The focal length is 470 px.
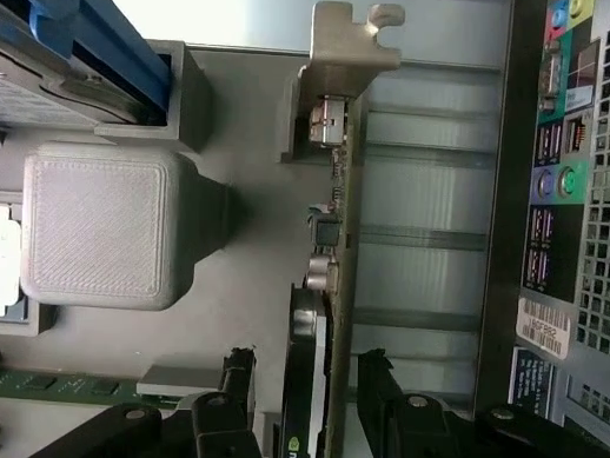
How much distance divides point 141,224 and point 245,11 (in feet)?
0.569

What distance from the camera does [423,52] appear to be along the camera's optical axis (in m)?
0.221

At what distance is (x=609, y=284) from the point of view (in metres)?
0.158

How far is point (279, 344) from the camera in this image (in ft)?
0.732

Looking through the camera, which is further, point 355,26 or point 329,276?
point 329,276

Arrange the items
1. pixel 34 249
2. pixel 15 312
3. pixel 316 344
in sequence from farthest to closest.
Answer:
pixel 15 312
pixel 316 344
pixel 34 249

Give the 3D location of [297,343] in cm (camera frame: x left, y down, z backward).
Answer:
(0.3, 3.6, -14.6)

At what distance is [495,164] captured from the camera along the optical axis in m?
0.225

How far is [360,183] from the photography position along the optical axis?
0.225 metres

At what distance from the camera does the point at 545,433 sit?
0.309ft

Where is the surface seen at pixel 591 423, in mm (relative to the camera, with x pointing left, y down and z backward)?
(-115, 78, -190)

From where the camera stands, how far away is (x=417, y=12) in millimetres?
220

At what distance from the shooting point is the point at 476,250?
22.7cm

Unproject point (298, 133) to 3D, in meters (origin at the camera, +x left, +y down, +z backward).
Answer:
(0.003, -0.039, -0.188)

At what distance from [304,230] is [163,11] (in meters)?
0.124

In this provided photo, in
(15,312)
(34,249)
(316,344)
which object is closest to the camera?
(34,249)

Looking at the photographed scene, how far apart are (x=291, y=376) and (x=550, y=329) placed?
0.110 m

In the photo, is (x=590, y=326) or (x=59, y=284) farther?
(x=590, y=326)

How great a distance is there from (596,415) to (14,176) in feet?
0.894

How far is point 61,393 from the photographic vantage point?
196mm

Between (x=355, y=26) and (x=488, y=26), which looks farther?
(x=488, y=26)

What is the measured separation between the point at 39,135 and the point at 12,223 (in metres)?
0.043
